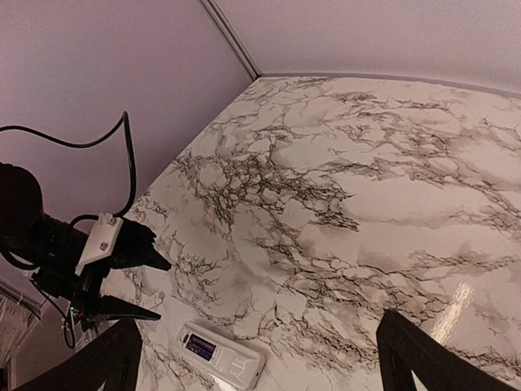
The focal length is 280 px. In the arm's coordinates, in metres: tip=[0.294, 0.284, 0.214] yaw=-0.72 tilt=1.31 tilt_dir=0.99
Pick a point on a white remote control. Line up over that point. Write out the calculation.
White remote control: pixel (229, 360)
Spot straight below the gripper: (357, 381)
Error right in the image: about -0.133 m
Error up in the image: about 0.040 m
Image right, in the arm's axes = (cos(yaw), sin(yaw)) = (cos(-0.72), sin(-0.72)) = (0.752, -0.659)
Image up, in the arm's axes = (-sin(yaw), cos(yaw)) = (0.659, 0.752)
Move = error right * image right + error up * image up = -0.133 * (0.752, -0.659) + 0.040 * (0.659, 0.752) = (-0.074, 0.118) m
New position = tip + move = (0.294, 0.284) + (-0.074, 0.118) = (0.220, 0.402) m
Length of the move = sqrt((-0.074)^2 + 0.118^2) = 0.139 m
Lined up to begin with (within 0.02 m)? 0.139 >= 0.02, so no
